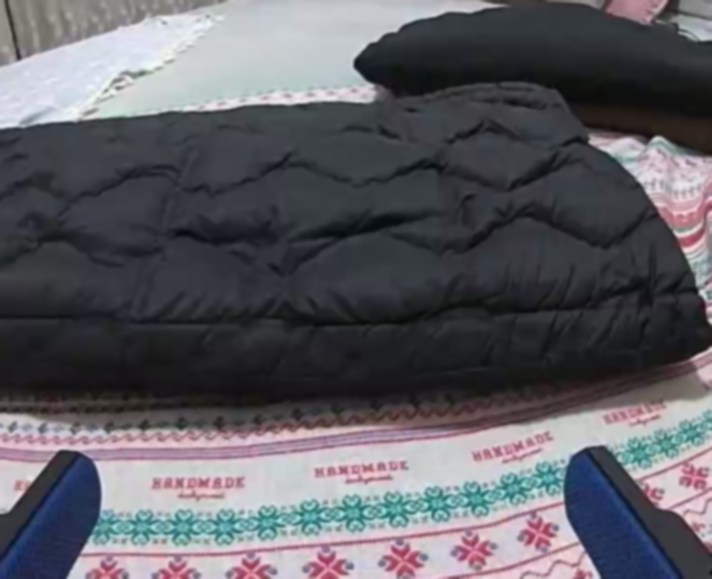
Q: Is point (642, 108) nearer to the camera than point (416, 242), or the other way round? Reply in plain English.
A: Point (416, 242) is closest.
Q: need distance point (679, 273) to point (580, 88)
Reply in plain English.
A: They're about 0.395 m apart.
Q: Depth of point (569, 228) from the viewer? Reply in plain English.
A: Roughly 0.260 m.
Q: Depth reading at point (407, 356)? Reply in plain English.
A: It's 0.256 m away.
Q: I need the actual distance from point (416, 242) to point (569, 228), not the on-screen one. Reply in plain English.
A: The distance is about 0.077 m.
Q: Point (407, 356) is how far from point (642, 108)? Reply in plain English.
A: My estimate is 0.486 m.
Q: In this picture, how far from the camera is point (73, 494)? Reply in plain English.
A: Roughly 0.103 m from the viewpoint.
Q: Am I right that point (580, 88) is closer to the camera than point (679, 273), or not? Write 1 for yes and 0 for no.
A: 0
